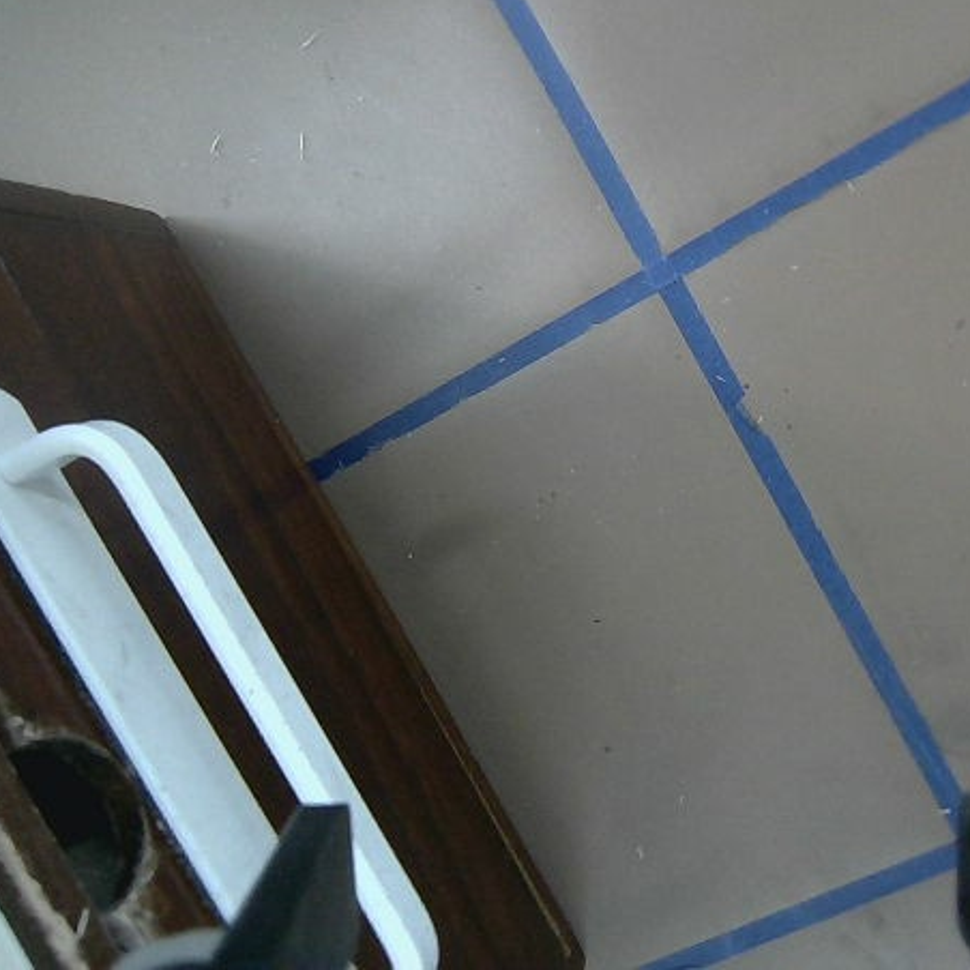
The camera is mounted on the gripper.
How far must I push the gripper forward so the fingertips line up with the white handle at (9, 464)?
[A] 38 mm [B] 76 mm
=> B
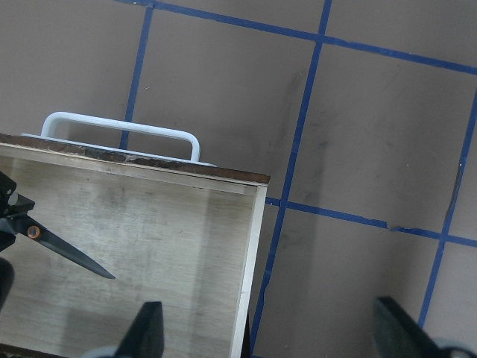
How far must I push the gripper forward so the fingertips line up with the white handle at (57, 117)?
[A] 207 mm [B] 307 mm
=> A
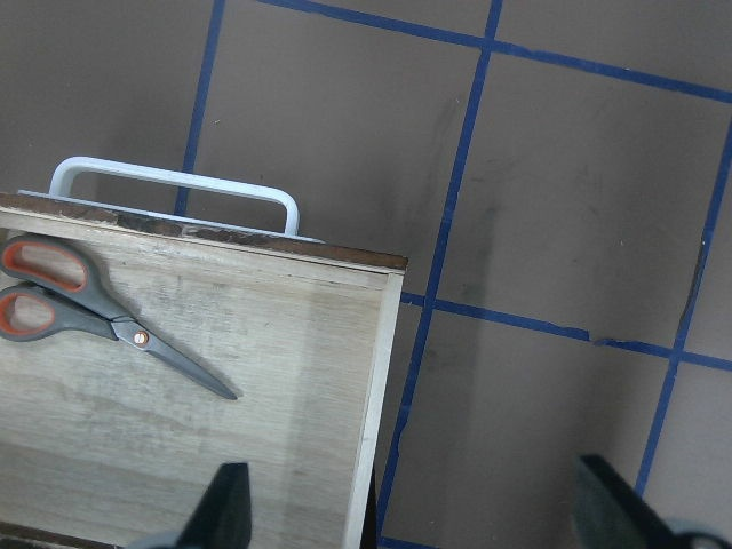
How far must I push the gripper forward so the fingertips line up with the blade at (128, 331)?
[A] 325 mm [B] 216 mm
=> B
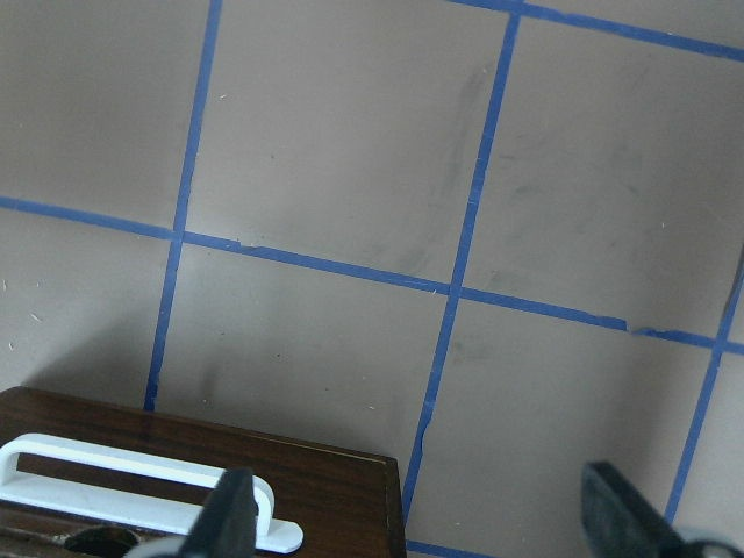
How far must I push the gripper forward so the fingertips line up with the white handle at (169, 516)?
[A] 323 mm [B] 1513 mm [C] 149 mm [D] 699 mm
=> C
